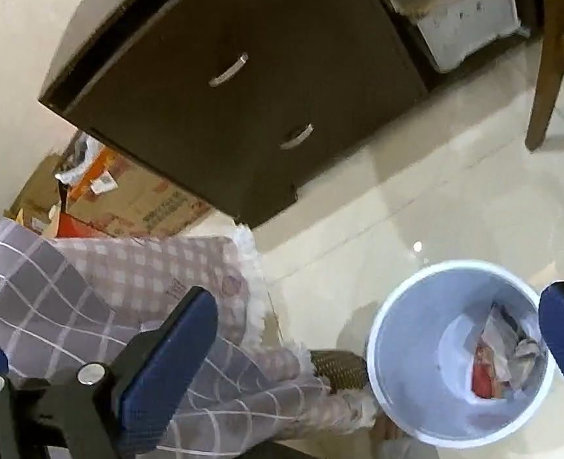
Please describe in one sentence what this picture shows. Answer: The picture shows a tilted view of a room from above, with dark gripper fingers at the edges, a round light-blue bin containing some rubbish, checked fabric, a dark brown piece of furniture with silver handles, and cardboard boxes.
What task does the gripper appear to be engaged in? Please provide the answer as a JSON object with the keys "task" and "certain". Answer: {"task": "possibly putting rubbish into a bin", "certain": false}
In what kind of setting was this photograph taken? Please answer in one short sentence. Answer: It was taken in an indoor room with a shiny, light-coloured tiled floor.
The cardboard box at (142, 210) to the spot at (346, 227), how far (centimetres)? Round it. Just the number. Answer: 60
